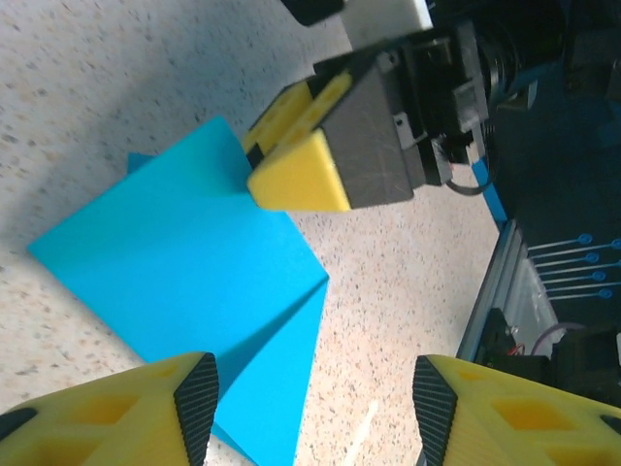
If the end effector travels 20cm straight along where it's pointed, does it stop short of the teal paper seen at (173,256)? (yes/no)
no
Can you confirm the jaws are lined up with the teal paper seen at (173,256) to within 5cm? (yes/no)
no
